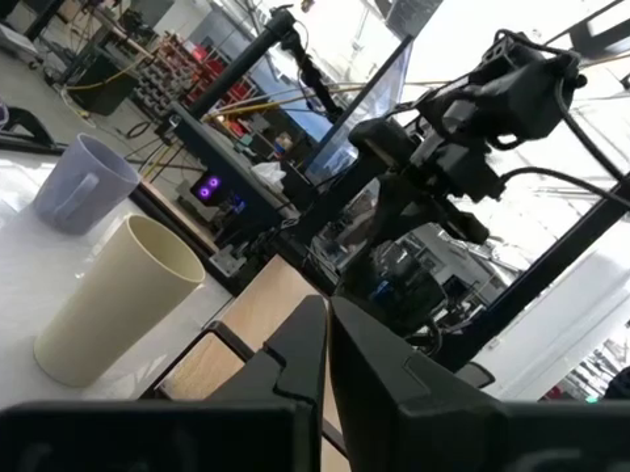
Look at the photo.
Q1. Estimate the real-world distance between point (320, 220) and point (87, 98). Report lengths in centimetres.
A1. 392.5

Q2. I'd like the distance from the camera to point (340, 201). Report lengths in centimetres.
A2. 73.8

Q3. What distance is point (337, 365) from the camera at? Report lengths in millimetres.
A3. 89

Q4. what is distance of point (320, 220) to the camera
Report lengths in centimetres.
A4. 74.9

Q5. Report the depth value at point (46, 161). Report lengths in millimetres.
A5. 636

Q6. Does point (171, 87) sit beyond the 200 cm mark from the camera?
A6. yes

